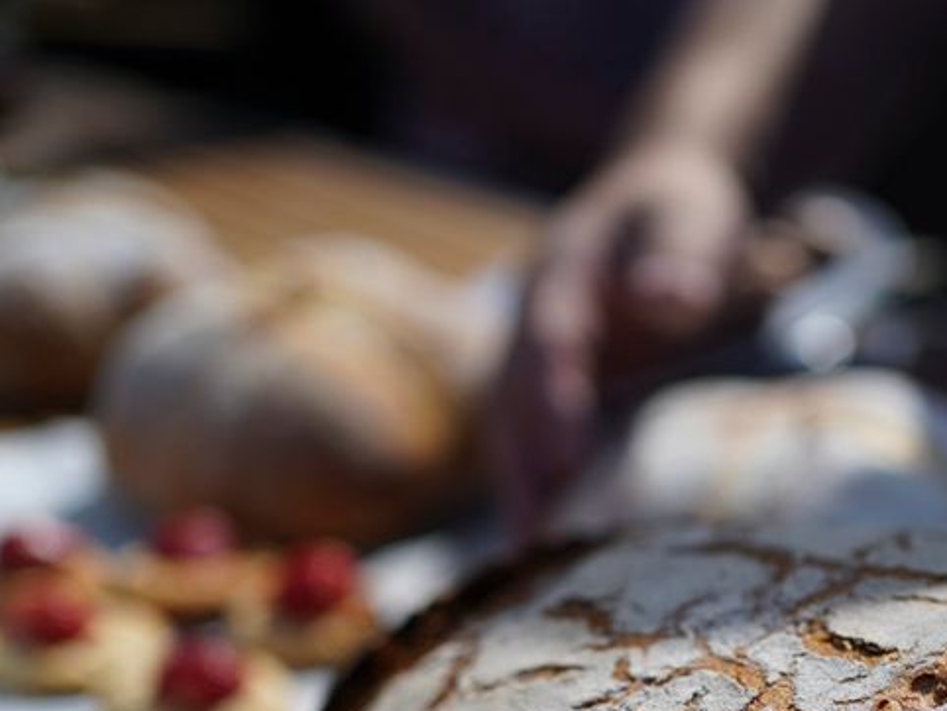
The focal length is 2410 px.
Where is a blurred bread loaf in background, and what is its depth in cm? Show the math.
Location: (303, 393)
Edges: (99, 417), (484, 370)
Span in pixels = √((484 − 99)² + (417 − 370)²) = 388 px
Real span ≈ 10.7 cm
Depth = focal length × real span / span in pixels = 2410 × 10.7 / 388 = 66.5 cm
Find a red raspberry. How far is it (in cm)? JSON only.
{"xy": [46, 613], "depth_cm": 57.7}
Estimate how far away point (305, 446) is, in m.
0.648
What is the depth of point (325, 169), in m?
0.966
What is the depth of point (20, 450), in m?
0.700
